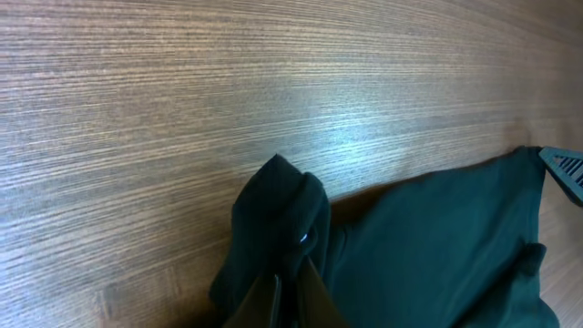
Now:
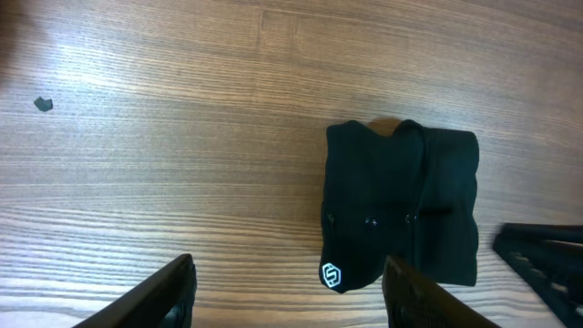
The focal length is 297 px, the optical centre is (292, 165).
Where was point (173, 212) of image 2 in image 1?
out of view
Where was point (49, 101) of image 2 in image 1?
out of view
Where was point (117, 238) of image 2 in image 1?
out of view
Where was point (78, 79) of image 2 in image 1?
out of view
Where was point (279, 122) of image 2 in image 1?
out of view
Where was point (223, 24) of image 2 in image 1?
out of view
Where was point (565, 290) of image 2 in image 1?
moved
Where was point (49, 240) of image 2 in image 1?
out of view
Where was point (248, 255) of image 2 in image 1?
out of view
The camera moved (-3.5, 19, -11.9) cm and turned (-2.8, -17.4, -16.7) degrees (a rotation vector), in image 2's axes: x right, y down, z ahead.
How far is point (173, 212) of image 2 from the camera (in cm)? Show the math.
Same point in image 1: out of view, so can't triangulate
Depth by eye ≈ 31.6 cm
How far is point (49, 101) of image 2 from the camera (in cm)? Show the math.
Same point in image 1: out of view, so can't triangulate
Depth by eye ≈ 27.5 cm
